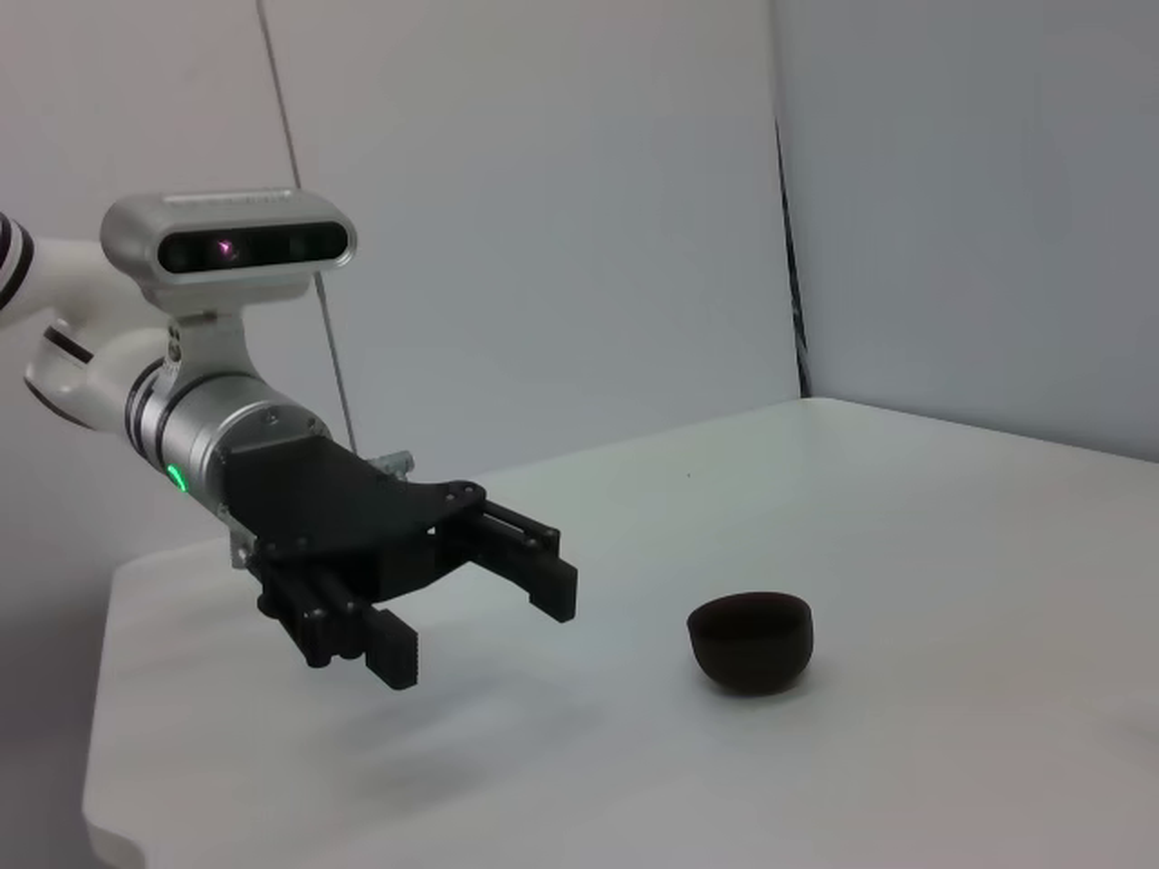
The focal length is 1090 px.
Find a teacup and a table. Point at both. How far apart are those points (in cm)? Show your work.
Teacup: pixel (750, 641), depth ≈ 44.5 cm
Table: pixel (109, 725), depth ≈ 52.6 cm
Difference across the image ≈ 29.8 cm
Depth difference = 52.6 − 44.5 = 8.1 cm
Straight-line distance = √(difference across the image² + depth difference²) = √(29.8² + 8.1²) = 30.9 cm
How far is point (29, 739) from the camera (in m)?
0.80
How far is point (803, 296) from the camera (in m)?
0.98
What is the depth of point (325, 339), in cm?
82.9
